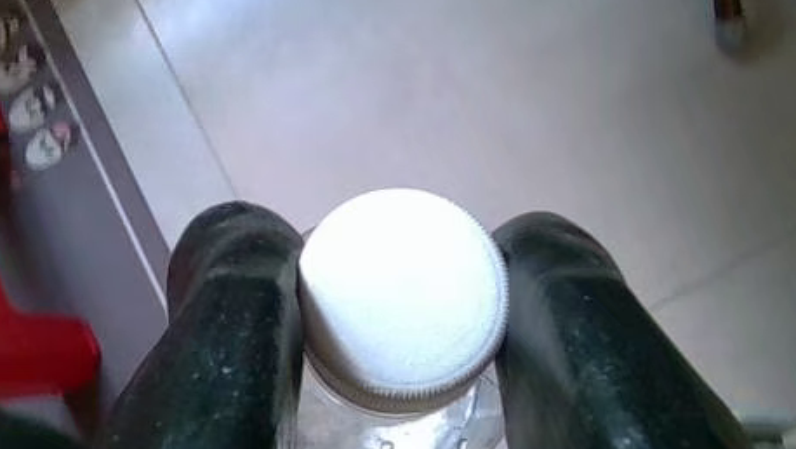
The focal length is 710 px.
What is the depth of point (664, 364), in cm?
6.3
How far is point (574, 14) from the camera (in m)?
0.68
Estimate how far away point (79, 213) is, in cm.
78.9
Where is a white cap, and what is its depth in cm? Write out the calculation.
Position in the image: (402, 274)
Edge pixels: (403, 188), (403, 411)
Size in the image = 411 - 188 = 223 px
Real size ~ 2.8 cm
Distance from the camera = focal length * real size / size in the image = 710 * 2.8 / 223 = 8.9 cm
